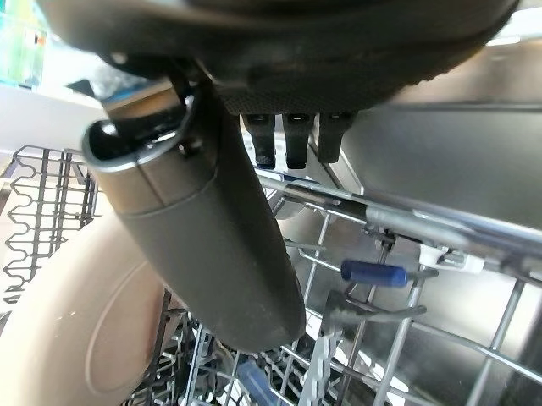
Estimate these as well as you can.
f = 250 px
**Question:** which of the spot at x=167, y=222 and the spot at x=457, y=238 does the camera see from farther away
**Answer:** The spot at x=457, y=238

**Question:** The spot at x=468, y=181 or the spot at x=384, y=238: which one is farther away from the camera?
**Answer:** The spot at x=384, y=238

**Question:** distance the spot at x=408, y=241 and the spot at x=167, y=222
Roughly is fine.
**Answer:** 13 cm

